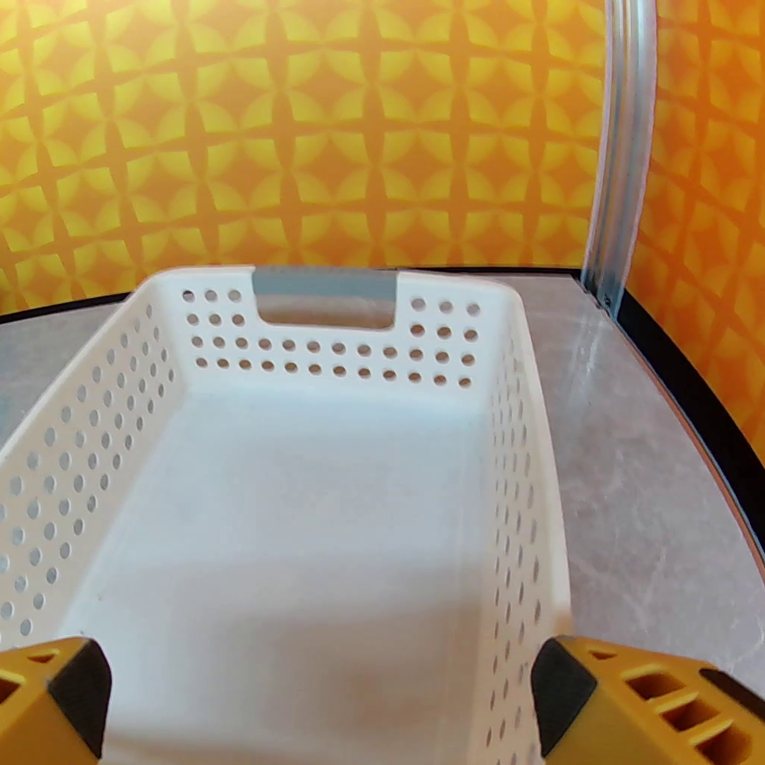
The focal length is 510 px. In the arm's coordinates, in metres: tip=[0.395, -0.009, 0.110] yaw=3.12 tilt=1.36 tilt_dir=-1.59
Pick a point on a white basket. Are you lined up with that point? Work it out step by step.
White basket: at (302, 532)
Where the gripper would land if lowered straight down: (329, 752)
Error right in the picture ≈ -0.010 m
Error up in the picture ≈ 0.106 m
Picture right, in the arm's axes = (cos(yaw), sin(yaw)) = (cos(3.12), sin(3.12)) = (-1.000, 0.022)
Picture up, in the arm's axes = (-sin(yaw), cos(yaw)) = (-0.022, -1.000)
Move = error right · picture right + error up · picture up = -0.010 · (-1.000, 0.022) + 0.106 · (-0.022, -1.000) = (0.008, -0.106) m
New position = tip + move = (0.395, -0.009) + (0.008, -0.106) = (0.403, -0.115) m
Length of the move = √(0.008² + (-0.106)²) = 0.106 m
Lined up (within 0.02 m)? 0.106 ≥ 0.02, so no
